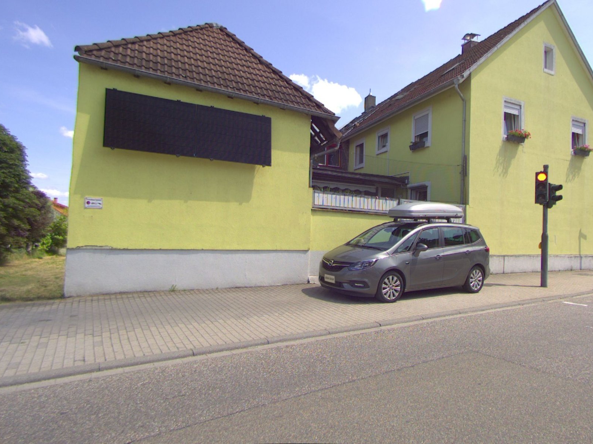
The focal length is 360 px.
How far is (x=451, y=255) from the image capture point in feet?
27.1

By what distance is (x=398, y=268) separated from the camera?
768 cm

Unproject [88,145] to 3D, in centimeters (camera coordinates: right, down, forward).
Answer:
(-403, -142, 714)

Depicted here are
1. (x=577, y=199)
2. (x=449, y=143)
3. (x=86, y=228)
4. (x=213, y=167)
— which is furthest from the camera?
(x=577, y=199)

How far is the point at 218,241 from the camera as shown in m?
8.21

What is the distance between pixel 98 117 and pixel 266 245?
4.31 m

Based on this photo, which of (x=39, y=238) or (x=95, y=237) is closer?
(x=95, y=237)

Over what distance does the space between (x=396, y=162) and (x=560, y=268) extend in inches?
279

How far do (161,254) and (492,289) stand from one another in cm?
772

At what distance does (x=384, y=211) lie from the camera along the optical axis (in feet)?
28.5

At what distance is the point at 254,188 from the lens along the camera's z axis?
28.2 ft

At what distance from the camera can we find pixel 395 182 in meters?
15.4

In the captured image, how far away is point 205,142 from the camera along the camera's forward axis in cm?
792

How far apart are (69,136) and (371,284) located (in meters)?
6.42

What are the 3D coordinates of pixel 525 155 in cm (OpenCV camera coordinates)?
(822, -229, 1299)

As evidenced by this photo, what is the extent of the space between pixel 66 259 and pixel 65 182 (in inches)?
55.4

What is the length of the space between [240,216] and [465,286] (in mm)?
5652

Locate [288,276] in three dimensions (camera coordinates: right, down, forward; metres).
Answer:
(-0.21, 1.29, 8.96)

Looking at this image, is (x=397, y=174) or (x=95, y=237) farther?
(x=397, y=174)

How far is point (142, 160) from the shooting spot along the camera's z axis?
7570 millimetres

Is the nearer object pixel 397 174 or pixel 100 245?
pixel 100 245

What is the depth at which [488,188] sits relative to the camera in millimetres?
12180

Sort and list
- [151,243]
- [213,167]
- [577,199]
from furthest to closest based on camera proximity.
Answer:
[577,199] → [213,167] → [151,243]
